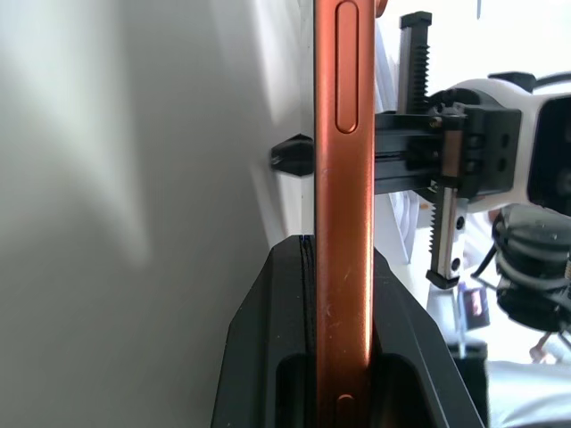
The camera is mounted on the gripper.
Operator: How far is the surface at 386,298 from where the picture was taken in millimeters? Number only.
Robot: 69
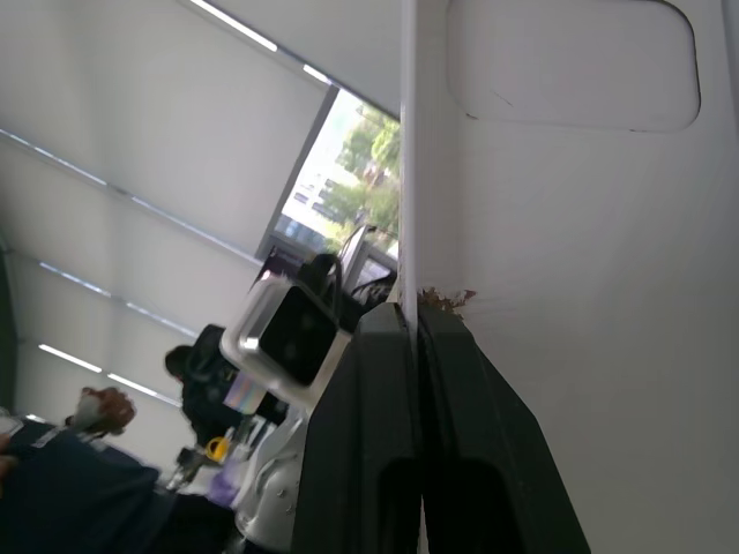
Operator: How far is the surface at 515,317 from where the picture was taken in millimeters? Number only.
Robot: 116
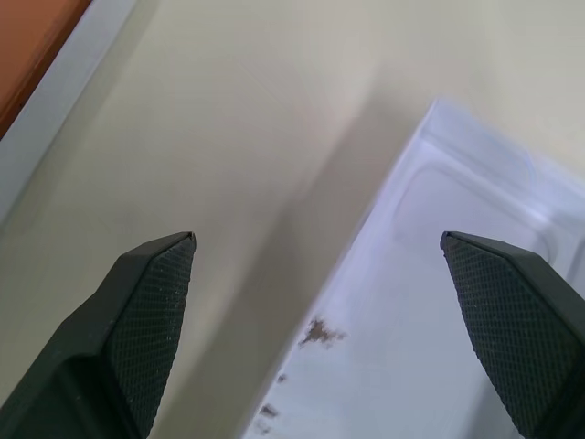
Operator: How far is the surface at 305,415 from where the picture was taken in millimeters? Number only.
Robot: 129
